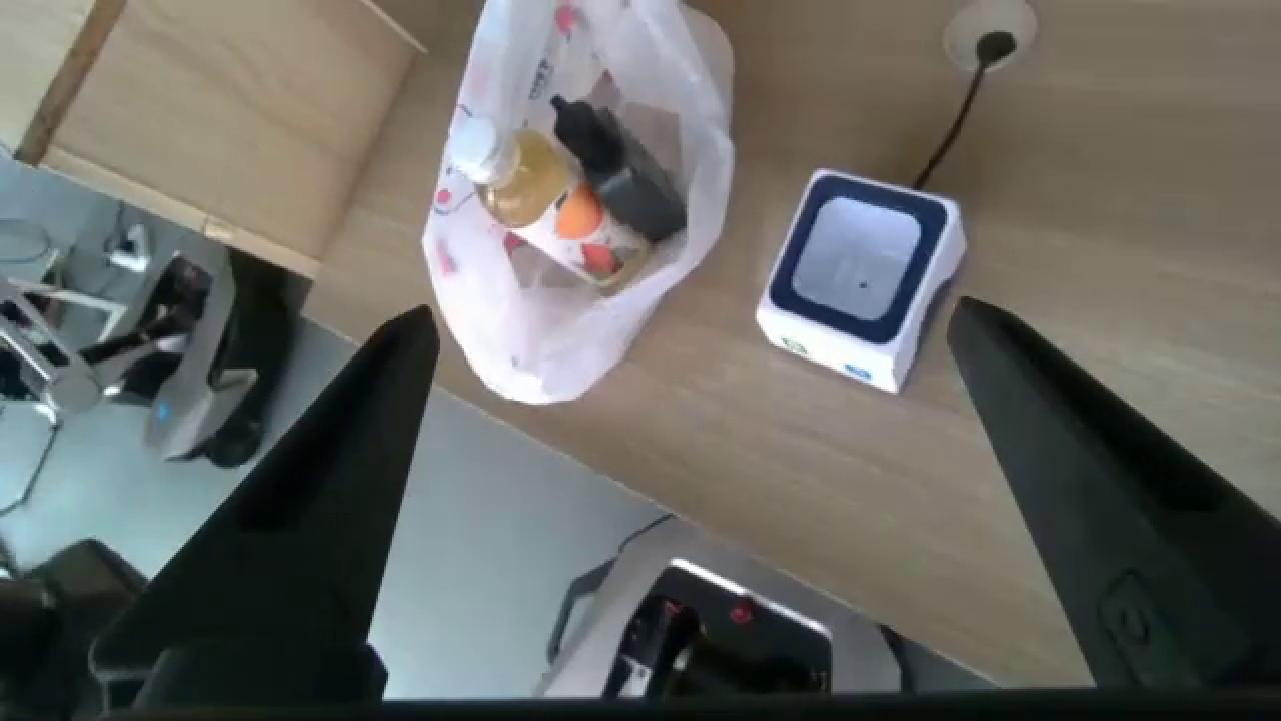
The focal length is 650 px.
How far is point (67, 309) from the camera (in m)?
2.225
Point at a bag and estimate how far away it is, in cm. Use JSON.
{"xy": [633, 57], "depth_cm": 54.0}
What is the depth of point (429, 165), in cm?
70.2
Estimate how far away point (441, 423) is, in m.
1.592
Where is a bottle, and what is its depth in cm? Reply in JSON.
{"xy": [535, 197], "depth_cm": 42.6}
